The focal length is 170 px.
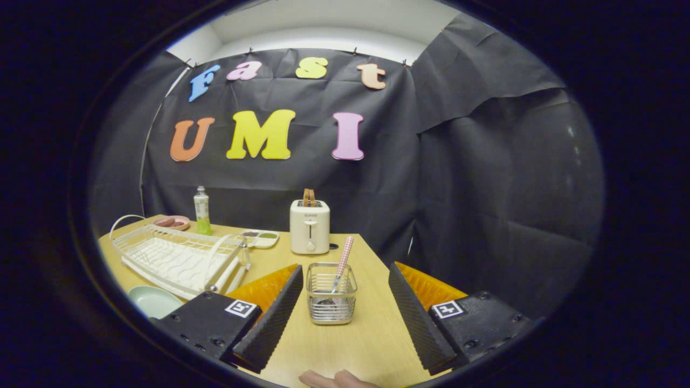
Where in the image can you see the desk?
(372, 334)

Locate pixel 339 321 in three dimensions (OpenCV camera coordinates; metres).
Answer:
(-0.017, 0.234, 0.214)

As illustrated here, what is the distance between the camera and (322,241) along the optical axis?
0.52m

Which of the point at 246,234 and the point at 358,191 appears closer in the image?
the point at 246,234

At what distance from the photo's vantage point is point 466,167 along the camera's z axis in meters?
0.58

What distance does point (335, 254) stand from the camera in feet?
1.80

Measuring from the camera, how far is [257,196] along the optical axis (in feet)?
2.55

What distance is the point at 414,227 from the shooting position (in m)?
1.00

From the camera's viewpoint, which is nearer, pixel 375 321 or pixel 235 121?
pixel 375 321

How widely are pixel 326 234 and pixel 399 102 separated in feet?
3.42

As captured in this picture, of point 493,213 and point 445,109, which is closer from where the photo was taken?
point 493,213

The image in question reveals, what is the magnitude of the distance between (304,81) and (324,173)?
68.7 centimetres

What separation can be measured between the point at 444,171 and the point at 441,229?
0.32 m

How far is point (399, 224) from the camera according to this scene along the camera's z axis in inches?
38.85

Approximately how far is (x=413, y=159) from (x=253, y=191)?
0.92 metres

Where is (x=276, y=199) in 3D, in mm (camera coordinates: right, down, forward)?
(-366, 10, 808)

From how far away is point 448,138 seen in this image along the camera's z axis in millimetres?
687

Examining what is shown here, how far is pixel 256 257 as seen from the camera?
45.0 centimetres
